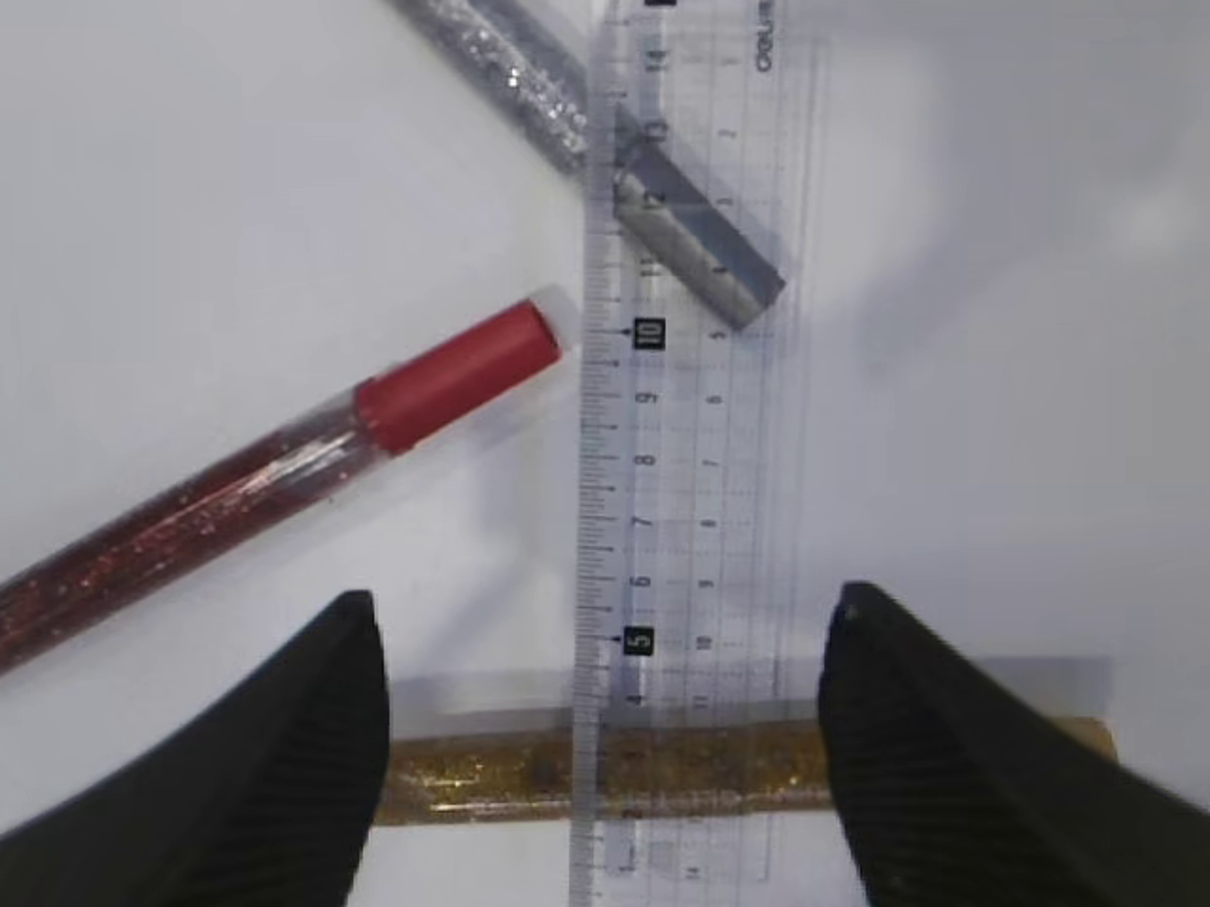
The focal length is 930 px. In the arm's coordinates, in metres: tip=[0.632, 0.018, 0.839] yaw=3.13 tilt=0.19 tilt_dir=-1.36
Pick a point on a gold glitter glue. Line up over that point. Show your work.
Gold glitter glue: at (698, 762)
Where the gripper would land: (604, 527)
Gap right in the picture ~ 0.016 m
Gap up in the picture ~ -0.041 m
Picture right, in the arm's axes = (cos(yaw), sin(yaw)) = (cos(3.13), sin(3.13)) = (-1.000, 0.012)
Picture up, in the arm's axes = (-sin(yaw), cos(yaw)) = (-0.012, -1.000)
Move = gap right * picture right + gap up * picture up = 0.016 * (-1.000, 0.012) + (-0.041) * (-0.012, -1.000) = (-0.016, 0.041) m
Target = tip + move = (0.632, 0.018) + (-0.016, 0.041) = (0.616, 0.059) m
Distance to move = sqrt((-0.016)**2 + 0.041**2) = 0.044 m
Lined up to begin with (within 0.02 m)? 0.044 >= 0.02, so no
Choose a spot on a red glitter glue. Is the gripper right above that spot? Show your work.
Red glitter glue: at (265, 482)
Where the gripper would land: (604, 527)
Gap right in the picture ~ -0.055 m
Gap up in the picture ~ 0.007 m
Picture right, in the arm's axes = (cos(yaw), sin(yaw)) = (cos(3.13), sin(3.13)) = (-1.000, 0.012)
Picture up, in the arm's axes = (-sin(yaw), cos(yaw)) = (-0.012, -1.000)
Move = gap right * picture right + gap up * picture up = -0.055 * (-1.000, 0.012) + 0.007 * (-0.012, -1.000) = (0.055, -0.008) m
Target = tip + move = (0.632, 0.018) + (0.055, -0.008) = (0.687, 0.010) m
Distance to move = sqrt(0.055**2 + (-0.008)**2) = 0.056 m
Lined up (within 0.02 m)? 0.056 >= 0.02, so no
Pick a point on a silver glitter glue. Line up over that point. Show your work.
Silver glitter glue: at (568, 133)
Where the gripper would land: (604, 527)
Gap right in the picture ~ -0.006 m
Gap up in the picture ~ 0.062 m
Picture right, in the arm's axes = (cos(yaw), sin(yaw)) = (cos(3.13), sin(3.13)) = (-1.000, 0.012)
Picture up, in the arm's axes = (-sin(yaw), cos(yaw)) = (-0.012, -1.000)
Move = gap right * picture right + gap up * picture up = -0.006 * (-1.000, 0.012) + 0.062 * (-0.012, -1.000) = (0.005, -0.062) m
Target = tip + move = (0.632, 0.018) + (0.005, -0.062) = (0.637, -0.044) m
Distance to move = sqrt(0.005**2 + (-0.062)**2) = 0.062 m
Lined up to begin with (within 0.02 m)? 0.062 >= 0.02, so no
